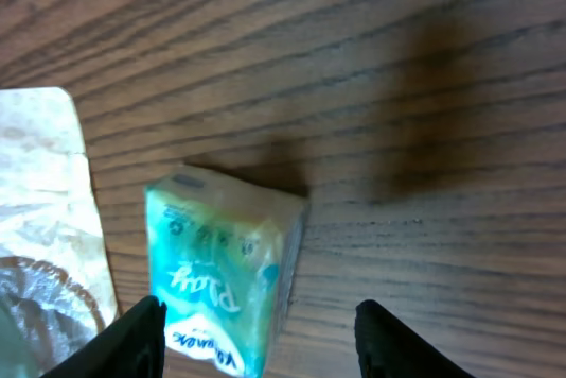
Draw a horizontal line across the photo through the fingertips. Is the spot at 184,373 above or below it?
below
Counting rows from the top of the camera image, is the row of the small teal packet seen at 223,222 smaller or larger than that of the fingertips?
smaller
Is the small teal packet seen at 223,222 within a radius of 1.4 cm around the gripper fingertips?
no
